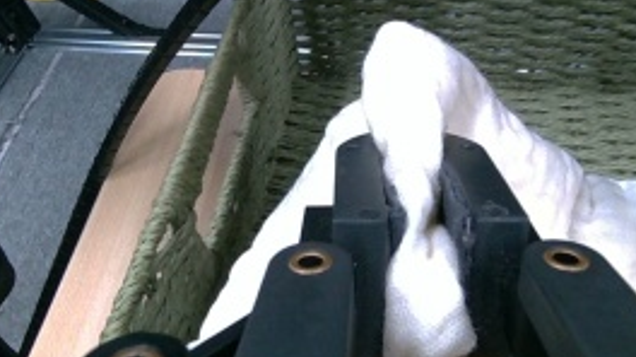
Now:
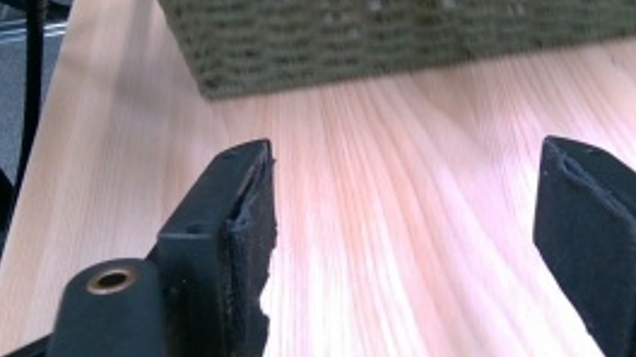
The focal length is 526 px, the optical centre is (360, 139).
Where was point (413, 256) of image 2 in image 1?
out of view
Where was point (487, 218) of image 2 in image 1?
out of view
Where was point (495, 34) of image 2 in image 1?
out of view
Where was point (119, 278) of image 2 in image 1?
on the gripper
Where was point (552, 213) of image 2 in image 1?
on the gripper
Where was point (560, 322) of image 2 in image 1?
out of view
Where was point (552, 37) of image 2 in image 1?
out of view
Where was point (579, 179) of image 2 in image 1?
on the gripper
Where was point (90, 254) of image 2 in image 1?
out of view
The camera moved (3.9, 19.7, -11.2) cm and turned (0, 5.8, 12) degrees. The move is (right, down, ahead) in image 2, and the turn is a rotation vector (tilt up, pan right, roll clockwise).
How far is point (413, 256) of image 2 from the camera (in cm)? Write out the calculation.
Same point in image 1: out of view, so can't triangulate
Estimated depth ≈ 25.2 cm
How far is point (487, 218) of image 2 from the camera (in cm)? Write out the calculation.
Same point in image 1: out of view, so can't triangulate
Estimated depth ≈ 26.1 cm
